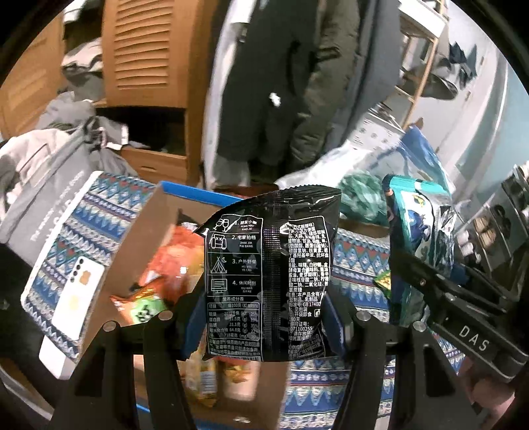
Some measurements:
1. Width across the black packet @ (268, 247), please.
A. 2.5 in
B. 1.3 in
A
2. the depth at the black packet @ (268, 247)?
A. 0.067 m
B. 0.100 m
B
